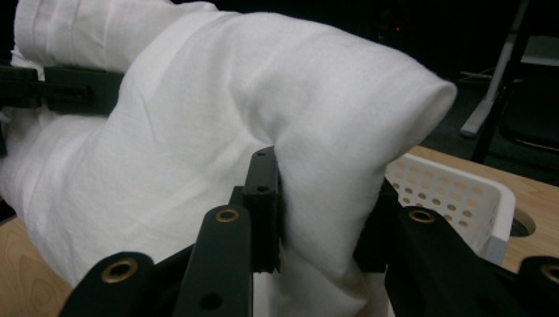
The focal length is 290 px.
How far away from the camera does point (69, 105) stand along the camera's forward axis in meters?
0.16

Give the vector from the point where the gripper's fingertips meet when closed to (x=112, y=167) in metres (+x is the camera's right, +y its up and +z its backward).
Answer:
(-0.080, 0.003, -0.010)

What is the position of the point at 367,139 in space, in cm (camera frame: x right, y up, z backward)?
(2.0, 0.4, -6.6)

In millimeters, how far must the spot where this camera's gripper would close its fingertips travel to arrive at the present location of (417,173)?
239

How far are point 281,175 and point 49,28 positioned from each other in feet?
0.51

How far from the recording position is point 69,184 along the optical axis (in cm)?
14.3

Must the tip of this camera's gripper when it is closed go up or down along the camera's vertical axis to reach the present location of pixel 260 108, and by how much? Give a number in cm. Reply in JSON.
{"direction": "up", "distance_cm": 2.3}

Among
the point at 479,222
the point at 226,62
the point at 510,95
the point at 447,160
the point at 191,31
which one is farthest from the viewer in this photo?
the point at 510,95

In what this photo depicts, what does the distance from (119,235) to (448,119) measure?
1751 millimetres

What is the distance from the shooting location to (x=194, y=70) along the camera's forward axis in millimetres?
111

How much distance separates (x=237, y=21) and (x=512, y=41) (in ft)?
5.72

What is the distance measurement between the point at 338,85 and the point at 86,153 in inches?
5.26

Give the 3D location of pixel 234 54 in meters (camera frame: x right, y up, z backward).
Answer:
(-0.016, 0.037, -0.102)

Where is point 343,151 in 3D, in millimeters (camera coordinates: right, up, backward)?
(16, 2, -69)

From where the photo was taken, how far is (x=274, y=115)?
3.61 inches

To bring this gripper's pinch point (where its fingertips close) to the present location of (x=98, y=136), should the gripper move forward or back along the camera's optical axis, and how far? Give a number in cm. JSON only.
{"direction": "forward", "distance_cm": 2.6}

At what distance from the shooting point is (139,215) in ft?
0.34

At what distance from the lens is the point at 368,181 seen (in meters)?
0.07

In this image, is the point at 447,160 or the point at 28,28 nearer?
the point at 28,28

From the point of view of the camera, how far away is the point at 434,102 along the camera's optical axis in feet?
0.21

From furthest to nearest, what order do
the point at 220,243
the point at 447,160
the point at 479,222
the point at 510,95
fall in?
1. the point at 510,95
2. the point at 447,160
3. the point at 479,222
4. the point at 220,243

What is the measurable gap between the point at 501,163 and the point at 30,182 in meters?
1.44

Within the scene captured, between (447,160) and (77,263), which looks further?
(447,160)

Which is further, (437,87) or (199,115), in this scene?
(199,115)

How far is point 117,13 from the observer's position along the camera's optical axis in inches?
5.87

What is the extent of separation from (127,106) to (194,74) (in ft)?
0.15

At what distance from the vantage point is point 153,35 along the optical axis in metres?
0.15
